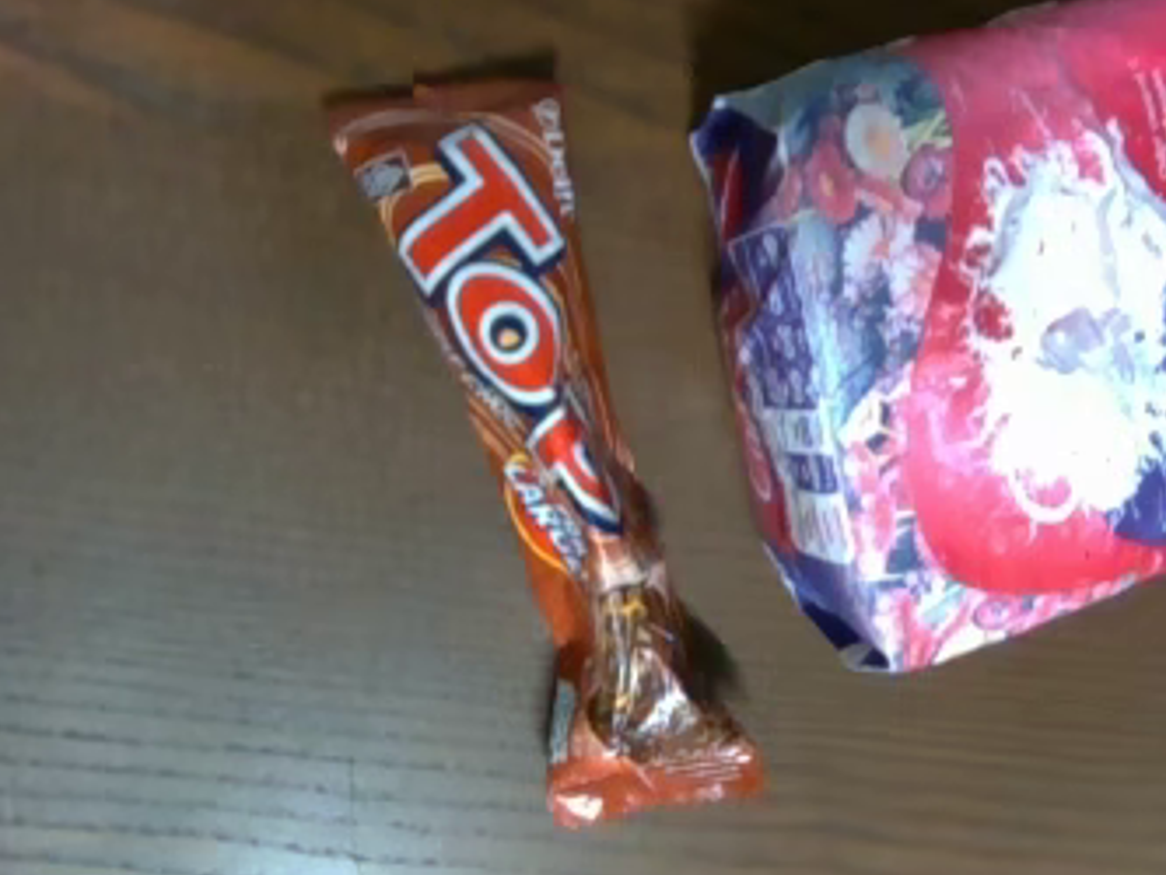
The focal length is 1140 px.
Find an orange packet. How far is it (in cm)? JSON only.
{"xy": [449, 148], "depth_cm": 23.4}
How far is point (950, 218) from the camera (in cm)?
22.8
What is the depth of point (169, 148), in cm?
23.8
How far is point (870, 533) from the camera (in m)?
0.242
